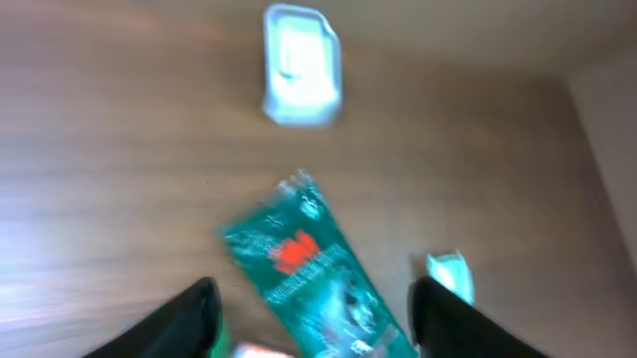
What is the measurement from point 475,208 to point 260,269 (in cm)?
38.5

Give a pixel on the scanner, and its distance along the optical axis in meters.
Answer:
(302, 65), 0.419 meters

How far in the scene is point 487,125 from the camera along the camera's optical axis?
63.1cm

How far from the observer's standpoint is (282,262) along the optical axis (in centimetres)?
39.0

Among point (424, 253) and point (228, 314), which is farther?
point (424, 253)

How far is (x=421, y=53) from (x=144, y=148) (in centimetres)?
50.2

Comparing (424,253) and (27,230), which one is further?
(424,253)

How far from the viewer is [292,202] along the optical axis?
416 mm

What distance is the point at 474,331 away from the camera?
0.06 m

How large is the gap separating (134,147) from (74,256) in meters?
0.13

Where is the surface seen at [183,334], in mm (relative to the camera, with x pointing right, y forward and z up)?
(-31, 73, -35)

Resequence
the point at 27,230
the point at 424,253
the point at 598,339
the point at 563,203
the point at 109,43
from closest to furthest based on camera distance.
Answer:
the point at 27,230 < the point at 109,43 < the point at 424,253 < the point at 598,339 < the point at 563,203

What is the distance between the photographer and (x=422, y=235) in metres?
0.50

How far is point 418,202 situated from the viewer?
1.686 feet

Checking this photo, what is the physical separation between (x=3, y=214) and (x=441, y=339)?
1.390 feet

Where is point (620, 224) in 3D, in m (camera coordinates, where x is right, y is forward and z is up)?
(0.651, 0.692, -0.096)

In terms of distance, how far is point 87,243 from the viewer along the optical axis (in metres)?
0.34

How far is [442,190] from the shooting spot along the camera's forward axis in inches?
21.23
